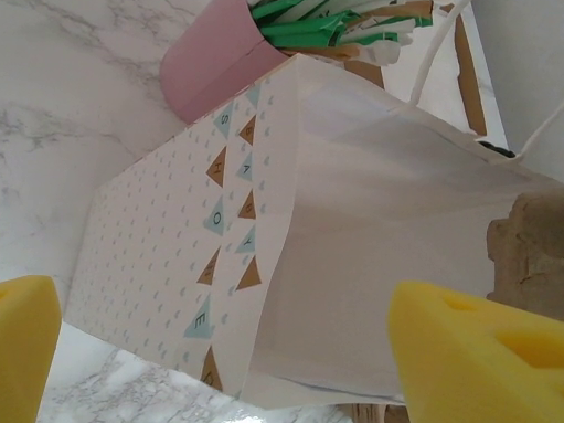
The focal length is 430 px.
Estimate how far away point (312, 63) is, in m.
0.151
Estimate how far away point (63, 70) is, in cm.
38.7
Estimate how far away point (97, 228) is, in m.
0.326
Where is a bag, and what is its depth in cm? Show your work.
Pixel: (245, 256)
Opposite edges: (204, 381), (388, 94)
Apparent size = √((388 − 204)² + (381 − 94)²) = 341 px
True size ≈ 12.4 cm
Depth = focal length × true size / apparent size = 430 × 12.4 / 341 = 15.6 cm
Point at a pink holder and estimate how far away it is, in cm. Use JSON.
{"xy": [223, 53], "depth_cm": 34.0}
